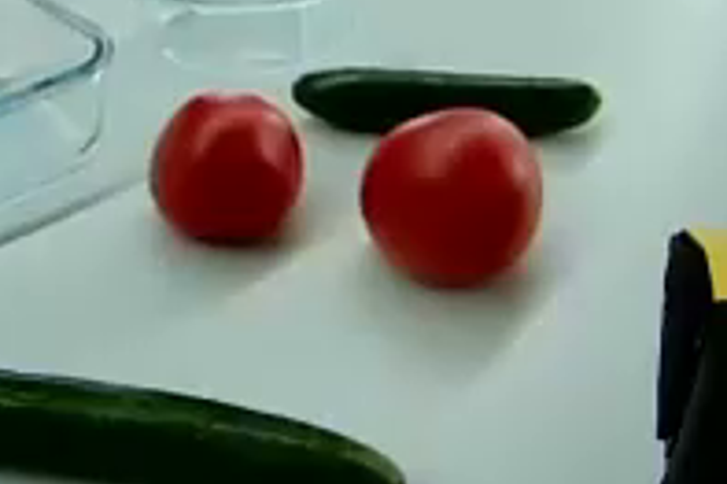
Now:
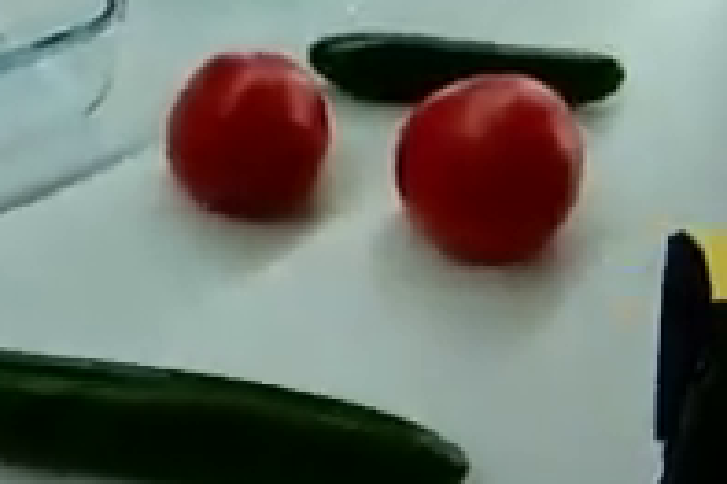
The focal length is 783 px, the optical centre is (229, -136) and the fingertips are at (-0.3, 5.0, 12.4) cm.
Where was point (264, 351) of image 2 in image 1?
[233, 373]
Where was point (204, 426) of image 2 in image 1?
[176, 441]
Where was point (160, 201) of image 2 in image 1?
[144, 233]
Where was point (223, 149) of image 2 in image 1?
[198, 186]
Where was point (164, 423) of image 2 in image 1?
[139, 437]
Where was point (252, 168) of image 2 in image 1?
[226, 202]
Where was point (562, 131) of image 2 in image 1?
[519, 163]
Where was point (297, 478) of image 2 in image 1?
out of view
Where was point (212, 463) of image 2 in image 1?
[183, 475]
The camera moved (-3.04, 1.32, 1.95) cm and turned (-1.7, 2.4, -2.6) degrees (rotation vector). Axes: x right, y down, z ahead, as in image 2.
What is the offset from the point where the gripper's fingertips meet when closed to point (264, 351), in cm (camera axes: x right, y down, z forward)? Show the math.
Same point in image 1: (233, 373)
Lens distortion: too large to triangulate
Depth ≈ 23.6 cm
Right of the camera ≈ 1.2 cm
Down from the camera ≈ 17.1 cm
From the fingertips = (right, down, depth) − fingertips = (1.2, 17.1, 23.6) − (-0.3, 5.0, 12.4) = (1.5, 12.1, 11.2) cm
Between the fingers? no
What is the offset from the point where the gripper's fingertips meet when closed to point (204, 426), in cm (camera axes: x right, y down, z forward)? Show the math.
Same point in image 1: (176, 441)
Lens distortion: too large to triangulate
Depth ≈ 17.8 cm
Right of the camera ≈ -0.7 cm
Down from the camera ≈ 15.7 cm
From the fingertips = (right, down, depth) − fingertips = (-0.7, 15.7, 17.8) − (-0.3, 5.0, 12.4) = (-0.4, 10.7, 5.4) cm
Between the fingers? no
